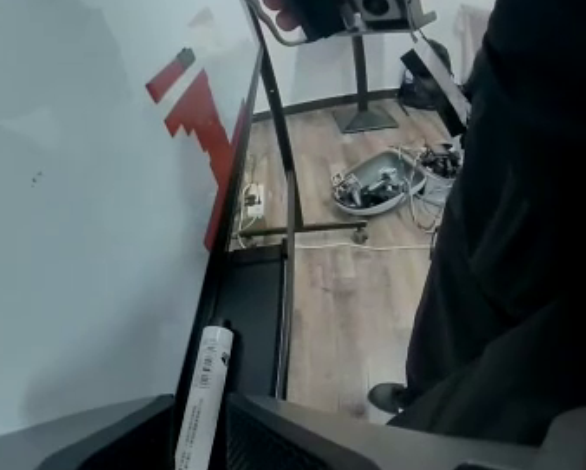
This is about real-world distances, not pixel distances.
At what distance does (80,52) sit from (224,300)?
14.0cm

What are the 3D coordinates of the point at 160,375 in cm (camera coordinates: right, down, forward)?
(-5.7, 6.5, 9.9)

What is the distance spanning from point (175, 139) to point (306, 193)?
50.97 inches

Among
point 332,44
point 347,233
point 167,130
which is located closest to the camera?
point 167,130

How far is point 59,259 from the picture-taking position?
5.3 centimetres

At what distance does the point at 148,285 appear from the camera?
0.09m

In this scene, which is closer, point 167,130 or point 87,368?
point 87,368

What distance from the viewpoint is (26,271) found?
4.2 centimetres

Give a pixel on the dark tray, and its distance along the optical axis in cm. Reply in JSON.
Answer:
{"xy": [248, 290], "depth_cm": 14.8}

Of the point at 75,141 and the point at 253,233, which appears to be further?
the point at 253,233

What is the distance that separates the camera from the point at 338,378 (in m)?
0.79

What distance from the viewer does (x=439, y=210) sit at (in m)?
1.19

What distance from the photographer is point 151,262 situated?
96 mm

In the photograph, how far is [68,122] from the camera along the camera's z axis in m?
0.06

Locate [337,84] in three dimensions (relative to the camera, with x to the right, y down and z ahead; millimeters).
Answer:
(376, -1111, 1932)

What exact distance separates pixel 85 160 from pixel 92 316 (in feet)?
0.17

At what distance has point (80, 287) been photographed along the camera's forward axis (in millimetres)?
58

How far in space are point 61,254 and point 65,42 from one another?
7.6cm

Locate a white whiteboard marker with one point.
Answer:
(195, 429)
